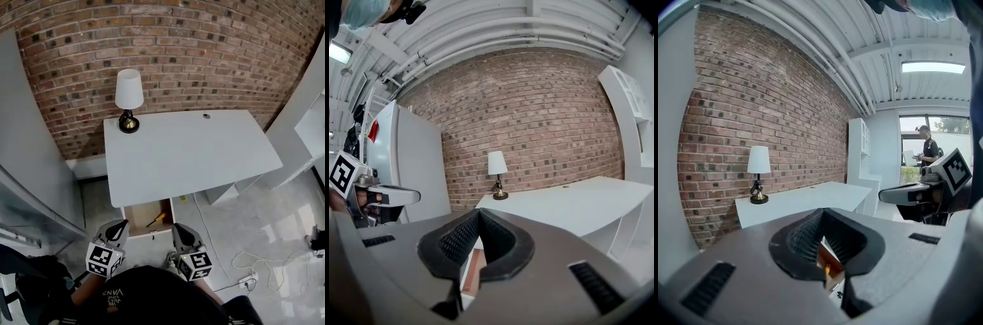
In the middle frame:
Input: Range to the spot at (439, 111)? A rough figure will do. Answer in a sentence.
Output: The spot at (439, 111) sits about 100 centimeters away.
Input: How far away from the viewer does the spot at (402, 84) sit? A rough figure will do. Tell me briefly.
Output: Close to 90 centimeters.
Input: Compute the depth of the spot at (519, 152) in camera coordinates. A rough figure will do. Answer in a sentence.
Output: I'd say 88 centimeters.
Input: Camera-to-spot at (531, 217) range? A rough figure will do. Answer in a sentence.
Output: I'd say 46 centimeters.
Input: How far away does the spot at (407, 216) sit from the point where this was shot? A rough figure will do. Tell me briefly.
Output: Estimated at 41 centimeters.
